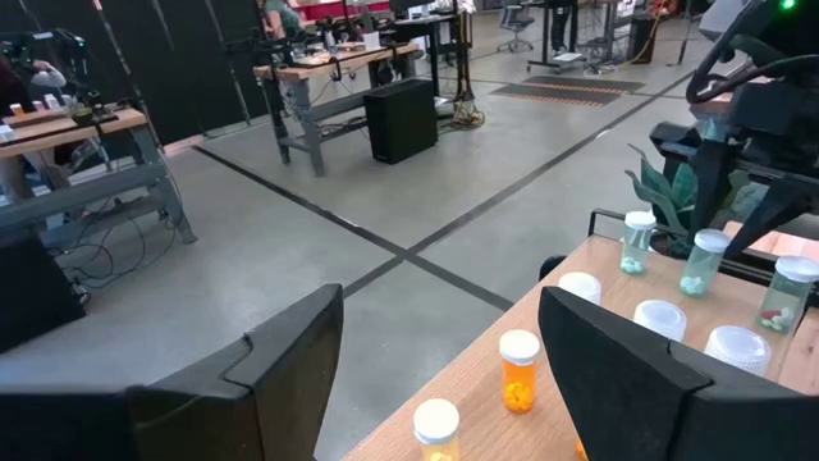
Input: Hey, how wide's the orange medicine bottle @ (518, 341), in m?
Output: 0.022 m
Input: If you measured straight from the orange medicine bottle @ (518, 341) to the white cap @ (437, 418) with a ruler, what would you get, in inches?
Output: 3.1 in
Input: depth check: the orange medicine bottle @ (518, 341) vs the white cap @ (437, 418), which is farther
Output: The orange medicine bottle
